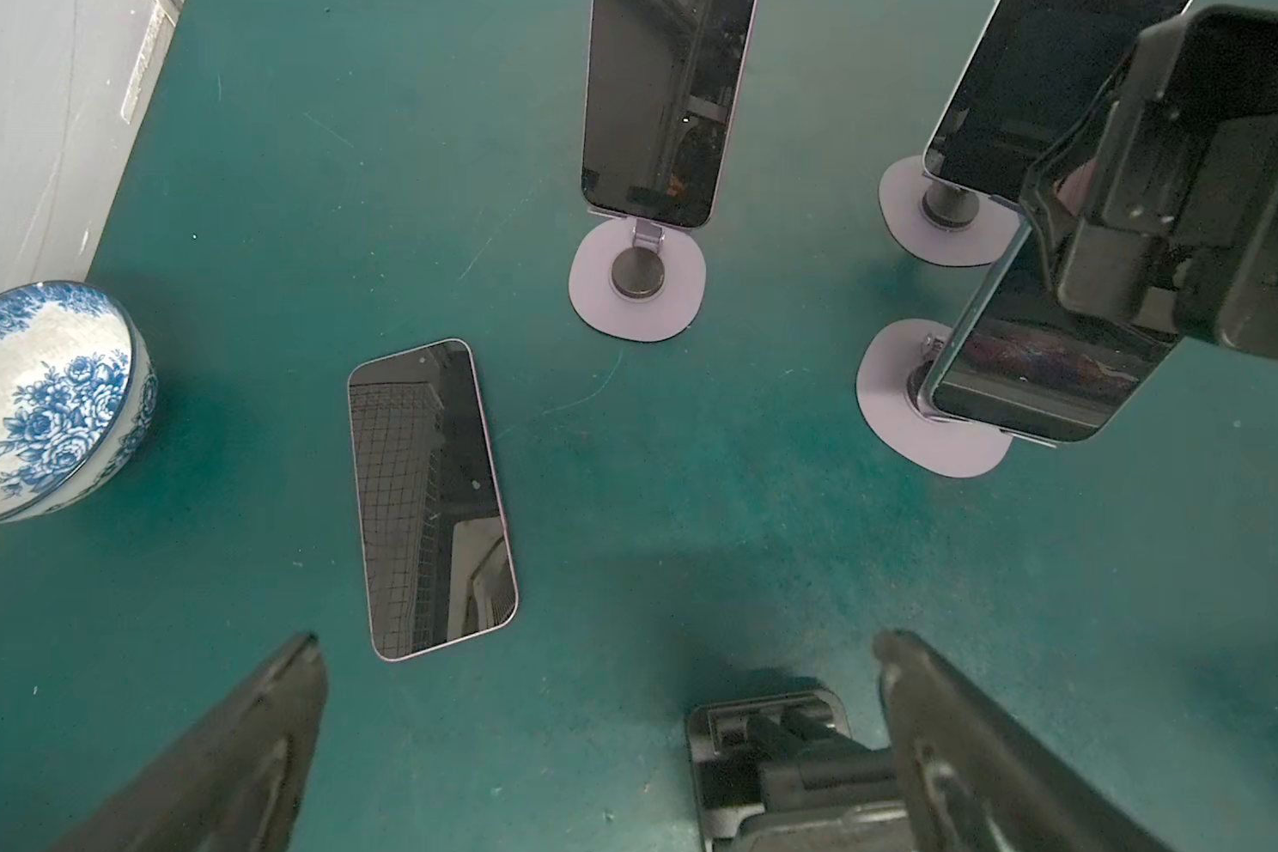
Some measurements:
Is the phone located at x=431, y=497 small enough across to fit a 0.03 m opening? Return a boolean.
false

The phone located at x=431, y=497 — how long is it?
around 0.149 m

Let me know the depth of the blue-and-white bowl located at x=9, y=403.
around 0.314 m

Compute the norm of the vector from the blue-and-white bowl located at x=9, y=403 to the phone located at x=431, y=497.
around 0.240 m

